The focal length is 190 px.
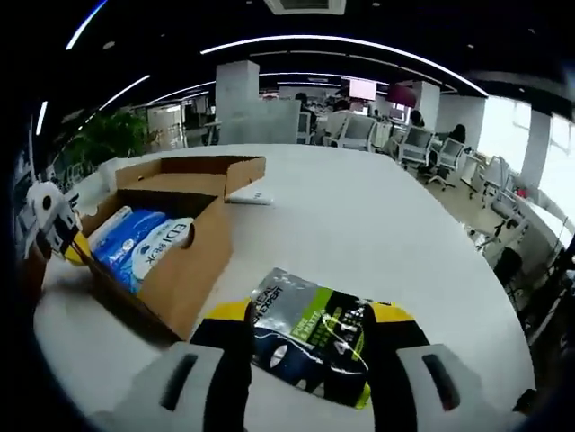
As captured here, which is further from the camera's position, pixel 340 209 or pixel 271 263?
pixel 340 209

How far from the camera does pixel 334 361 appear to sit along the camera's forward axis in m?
0.151

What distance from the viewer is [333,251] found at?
10.47 inches

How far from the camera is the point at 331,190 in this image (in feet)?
1.198

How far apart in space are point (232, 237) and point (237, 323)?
210mm

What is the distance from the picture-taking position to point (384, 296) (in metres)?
0.218

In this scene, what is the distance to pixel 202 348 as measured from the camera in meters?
0.057

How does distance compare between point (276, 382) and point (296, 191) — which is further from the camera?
point (296, 191)

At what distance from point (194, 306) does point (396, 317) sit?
8.02 inches

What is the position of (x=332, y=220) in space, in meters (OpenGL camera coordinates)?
(0.053, 0.001, -0.310)

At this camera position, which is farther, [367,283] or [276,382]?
[367,283]

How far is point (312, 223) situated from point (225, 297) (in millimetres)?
170

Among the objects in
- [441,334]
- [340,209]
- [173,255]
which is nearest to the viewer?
[173,255]

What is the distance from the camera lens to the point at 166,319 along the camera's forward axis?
132mm

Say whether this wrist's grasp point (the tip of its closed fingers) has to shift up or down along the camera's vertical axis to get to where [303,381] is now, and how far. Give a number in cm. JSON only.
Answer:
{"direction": "down", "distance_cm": 10.5}

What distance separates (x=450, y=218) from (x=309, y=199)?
32.5 cm

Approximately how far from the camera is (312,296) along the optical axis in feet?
0.695

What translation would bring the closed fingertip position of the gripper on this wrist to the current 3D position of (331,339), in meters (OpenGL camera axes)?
(0.021, -0.071, -0.043)

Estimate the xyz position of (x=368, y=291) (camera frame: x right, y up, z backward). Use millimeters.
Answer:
(88, -92, -224)

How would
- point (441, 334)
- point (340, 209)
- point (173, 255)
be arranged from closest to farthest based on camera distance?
point (173, 255), point (441, 334), point (340, 209)

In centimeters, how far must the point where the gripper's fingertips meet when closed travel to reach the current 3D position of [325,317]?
8.5

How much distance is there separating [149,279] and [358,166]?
45.9 centimetres

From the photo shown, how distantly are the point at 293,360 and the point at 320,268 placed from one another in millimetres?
125

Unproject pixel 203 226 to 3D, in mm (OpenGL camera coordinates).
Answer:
(-99, -6, -175)

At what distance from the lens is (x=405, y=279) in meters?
0.234

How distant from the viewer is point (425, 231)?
300 mm

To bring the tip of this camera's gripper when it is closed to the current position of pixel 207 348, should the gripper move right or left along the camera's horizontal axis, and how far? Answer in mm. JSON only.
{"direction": "left", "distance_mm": 49}
